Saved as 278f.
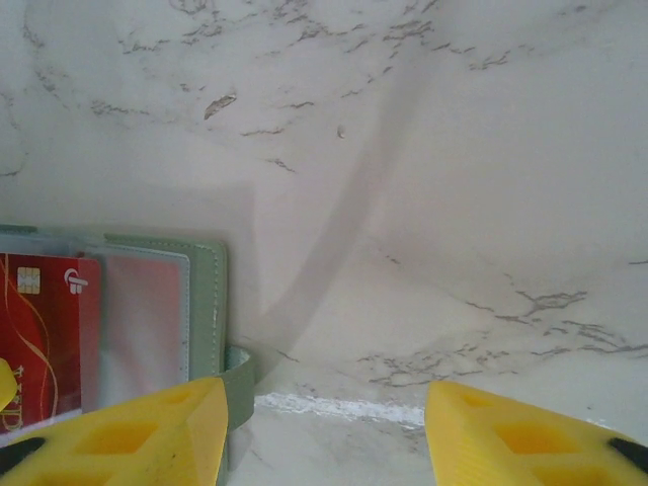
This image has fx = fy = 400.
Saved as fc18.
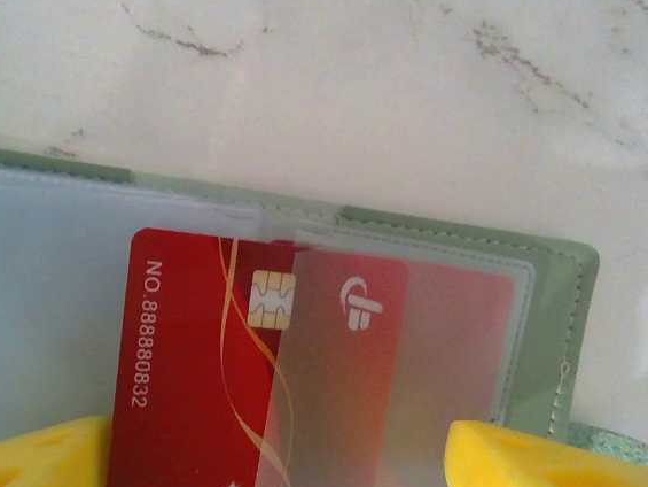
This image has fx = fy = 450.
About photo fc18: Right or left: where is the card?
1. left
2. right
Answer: 1
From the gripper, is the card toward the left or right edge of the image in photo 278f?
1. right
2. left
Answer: 2
